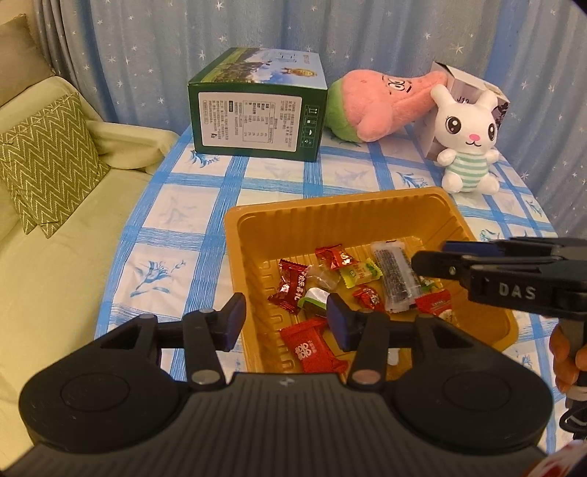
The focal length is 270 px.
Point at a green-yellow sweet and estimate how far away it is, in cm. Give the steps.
Position in the image: (358, 272)
Edges: (357, 262), (364, 284)
Size in the image = sqrt((364 - 357)^2 + (284 - 262)^2) = 23 px
Actual size: about 2.6 cm
Depth = focal length * actual size / size in the image = 270 * 2.6 / 23 = 30.5 cm
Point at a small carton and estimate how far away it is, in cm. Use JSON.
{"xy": [466, 88], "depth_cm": 35.5}
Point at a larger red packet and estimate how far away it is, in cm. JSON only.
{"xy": [310, 345], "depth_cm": 22.5}
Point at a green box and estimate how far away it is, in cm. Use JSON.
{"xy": [257, 114], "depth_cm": 37.1}
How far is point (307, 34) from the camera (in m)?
0.578
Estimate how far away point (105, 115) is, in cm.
92.1
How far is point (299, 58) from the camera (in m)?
0.454
